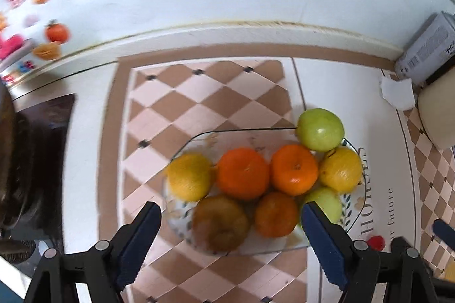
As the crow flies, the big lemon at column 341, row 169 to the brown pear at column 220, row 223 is fifteen centimetres.
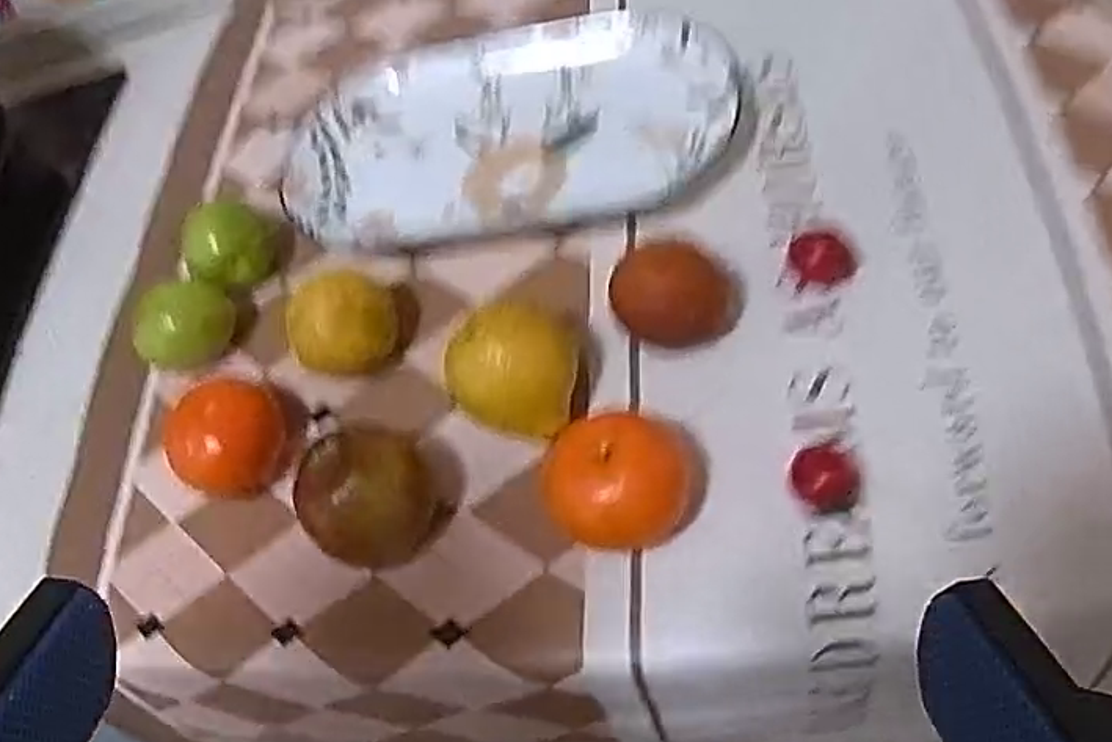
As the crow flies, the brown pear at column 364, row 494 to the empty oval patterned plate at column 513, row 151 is twenty-four centimetres.
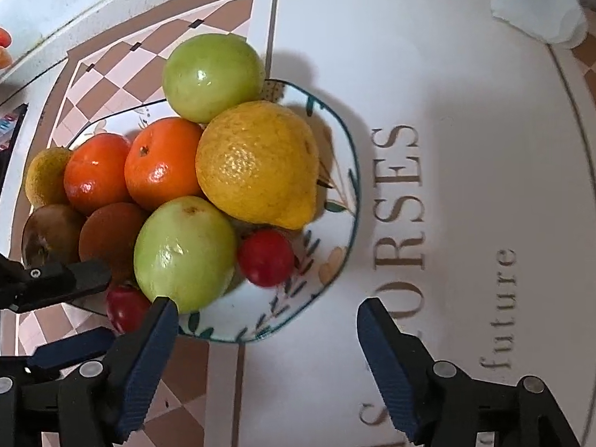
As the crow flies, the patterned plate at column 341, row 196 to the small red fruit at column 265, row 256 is five centimetres.
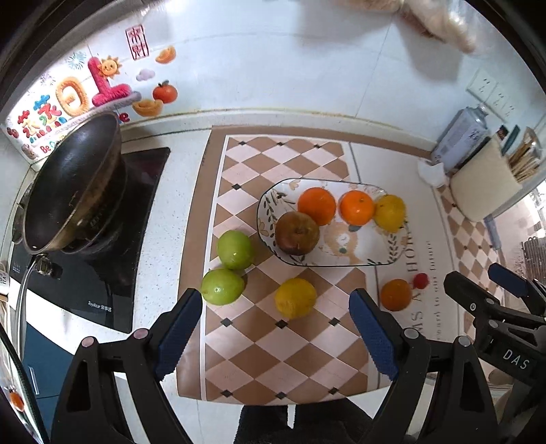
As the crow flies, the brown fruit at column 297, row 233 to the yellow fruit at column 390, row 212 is seventeen centimetres.
